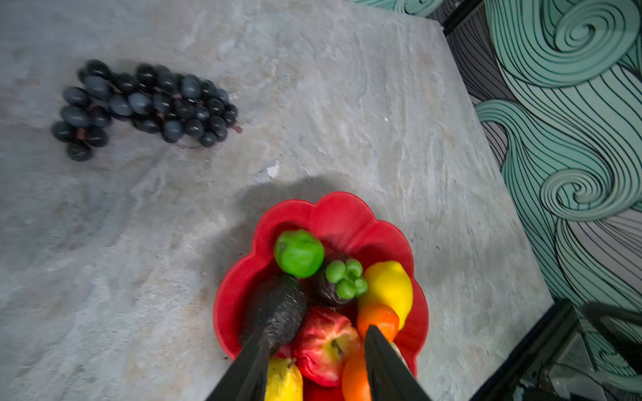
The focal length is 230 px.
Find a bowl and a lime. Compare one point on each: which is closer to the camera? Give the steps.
Bowl: pixel (333, 215), depth: about 28.9 cm
Lime: pixel (298, 252), depth: about 23.0 cm
Comparison: 23.0 < 28.9
Answer: lime
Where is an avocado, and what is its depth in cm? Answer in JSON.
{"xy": [278, 309], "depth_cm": 20.8}
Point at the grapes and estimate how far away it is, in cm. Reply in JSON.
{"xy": [145, 104], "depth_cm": 21.2}
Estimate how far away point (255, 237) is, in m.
0.225
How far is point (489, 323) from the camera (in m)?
0.409
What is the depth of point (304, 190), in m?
0.317
